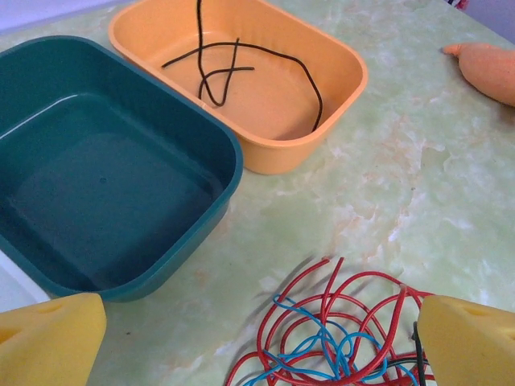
Input: The teal tray @ x=121, y=174 stays where it is. Does the orange tray @ x=270, y=108 need to be moved left or right to reach it?
Output: left
Input: Which direction in the image, down or up, should the teal tray @ x=121, y=174 be moved toward the orange tray @ x=270, y=108?
Output: up
